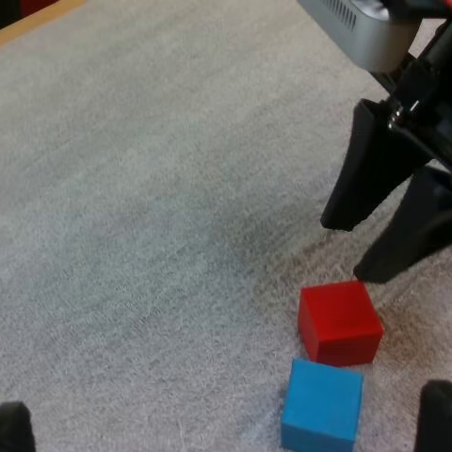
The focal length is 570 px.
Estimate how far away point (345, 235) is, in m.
0.422
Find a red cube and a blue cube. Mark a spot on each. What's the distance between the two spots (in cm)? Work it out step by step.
Red cube: pixel (338, 320), depth: about 32.9 cm
Blue cube: pixel (319, 423), depth: about 28.7 cm
Offset in the image plane: about 4.9 cm
Depth offset = 32.9 - 28.7 = 4.2 cm
Total distance = sqrt(offset in the image plane^2 + depth offset^2) = sqrt(4.9^2 + 4.2^2) = 6.5 cm
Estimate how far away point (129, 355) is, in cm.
37.1
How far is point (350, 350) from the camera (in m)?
0.335
